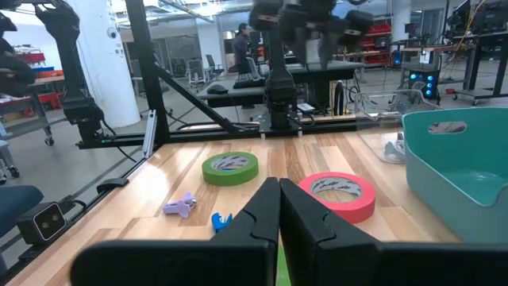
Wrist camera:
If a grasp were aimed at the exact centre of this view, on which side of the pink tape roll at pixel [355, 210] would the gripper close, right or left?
Left
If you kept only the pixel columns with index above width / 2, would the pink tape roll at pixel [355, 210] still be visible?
Yes
